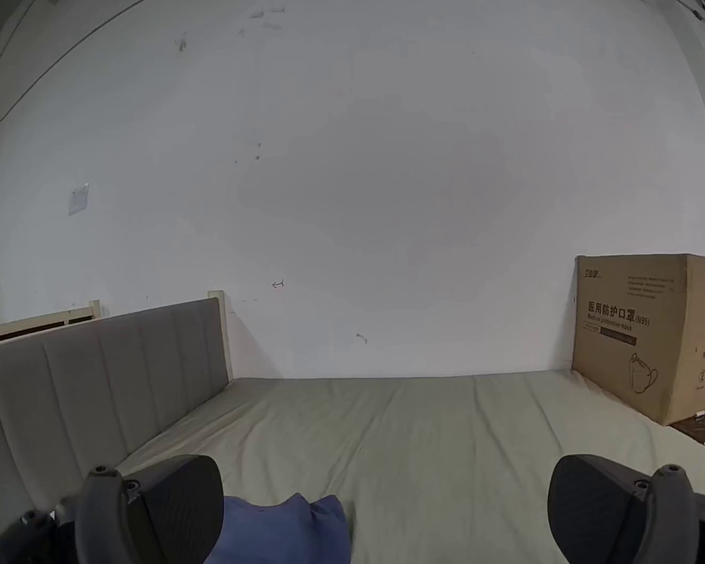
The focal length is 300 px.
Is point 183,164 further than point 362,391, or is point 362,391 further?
point 183,164

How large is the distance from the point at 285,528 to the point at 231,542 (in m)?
0.098

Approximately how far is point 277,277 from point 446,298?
0.676 metres

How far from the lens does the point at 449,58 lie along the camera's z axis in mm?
1079

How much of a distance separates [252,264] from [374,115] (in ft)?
2.584

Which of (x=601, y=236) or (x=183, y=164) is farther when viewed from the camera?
(x=183, y=164)

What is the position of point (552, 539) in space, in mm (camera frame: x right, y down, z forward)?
(306, 397, 283)

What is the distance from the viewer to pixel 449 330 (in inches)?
44.72

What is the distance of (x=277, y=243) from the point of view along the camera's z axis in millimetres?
1218

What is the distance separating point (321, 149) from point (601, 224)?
1233 mm

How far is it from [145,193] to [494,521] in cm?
181.2

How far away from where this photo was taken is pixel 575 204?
3.371ft

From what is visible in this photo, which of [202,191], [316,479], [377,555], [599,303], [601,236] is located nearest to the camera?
[377,555]

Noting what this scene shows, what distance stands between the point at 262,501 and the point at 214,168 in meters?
1.292

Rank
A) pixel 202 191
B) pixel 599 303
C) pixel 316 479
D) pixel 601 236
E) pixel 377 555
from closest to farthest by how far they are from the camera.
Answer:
pixel 377 555 → pixel 316 479 → pixel 599 303 → pixel 601 236 → pixel 202 191

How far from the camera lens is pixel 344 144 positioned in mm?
1166

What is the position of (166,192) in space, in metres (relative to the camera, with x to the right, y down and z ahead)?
(-0.902, -0.454, 1.284)

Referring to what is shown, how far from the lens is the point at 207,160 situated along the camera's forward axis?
1251mm

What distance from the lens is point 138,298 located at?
4.316 ft

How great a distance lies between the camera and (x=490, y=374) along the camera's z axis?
1.095m

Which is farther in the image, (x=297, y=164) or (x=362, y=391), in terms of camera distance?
(x=297, y=164)

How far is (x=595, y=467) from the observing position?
50 millimetres

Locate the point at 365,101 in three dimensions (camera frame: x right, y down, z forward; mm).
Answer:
(36, -759, 1144)
